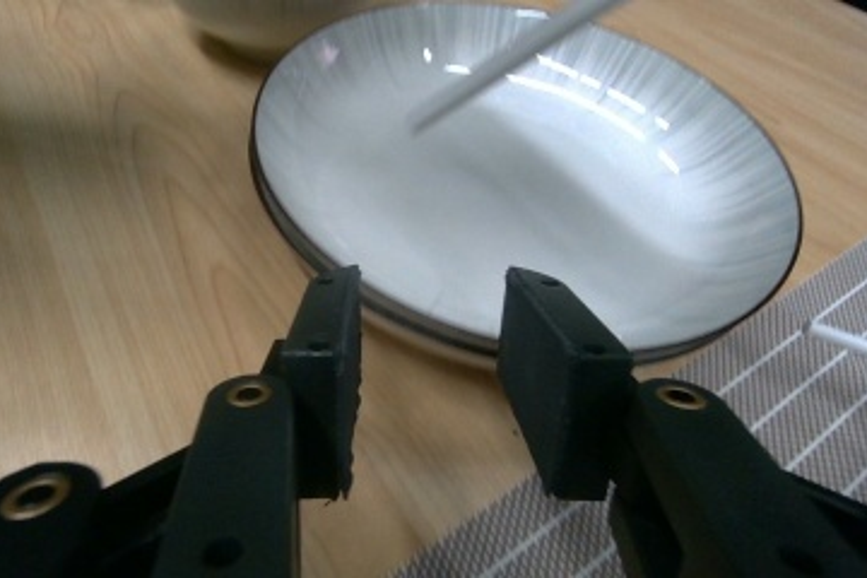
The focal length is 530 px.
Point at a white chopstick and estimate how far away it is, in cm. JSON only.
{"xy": [531, 42], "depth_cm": 23.2}
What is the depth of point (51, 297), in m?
0.167
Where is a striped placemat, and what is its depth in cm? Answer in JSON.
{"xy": [807, 391], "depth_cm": 16.7}
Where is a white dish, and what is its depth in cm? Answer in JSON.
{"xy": [603, 177], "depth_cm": 20.7}
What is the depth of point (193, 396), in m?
0.150
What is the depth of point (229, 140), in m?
0.222
